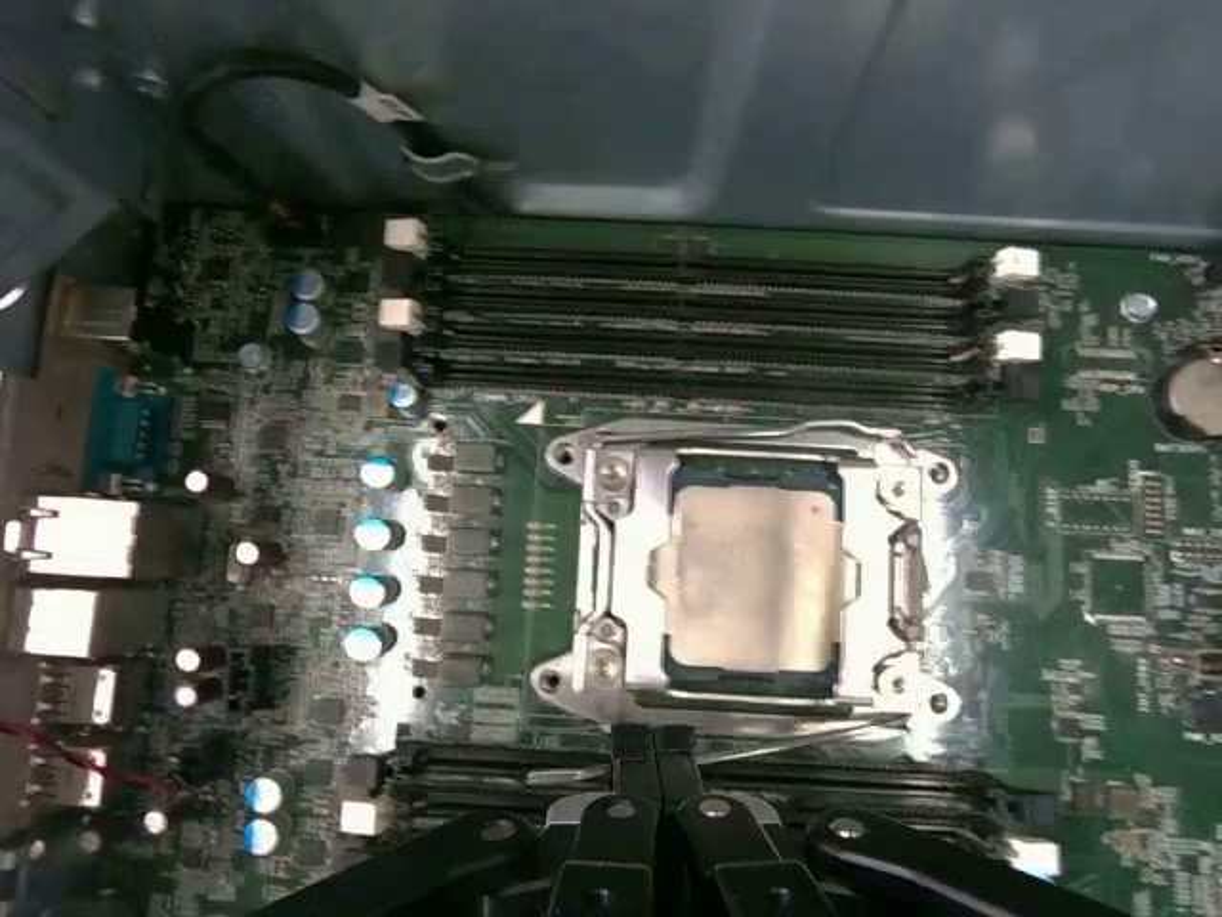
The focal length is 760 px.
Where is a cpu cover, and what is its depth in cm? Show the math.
Pixel: (613, 574)
Endpoints: (577, 580), (928, 580)
Apparent size = 928 - 577 = 351 px
Actual size ~ 8.5 cm
Distance from the camera = focal length * actual size / apparent size = 760 * 8.5 / 351 = 18.4 cm
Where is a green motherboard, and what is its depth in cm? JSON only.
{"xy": [1108, 553], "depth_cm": 18.7}
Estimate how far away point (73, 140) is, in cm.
13.8
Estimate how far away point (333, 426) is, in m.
0.192
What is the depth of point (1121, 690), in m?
0.183
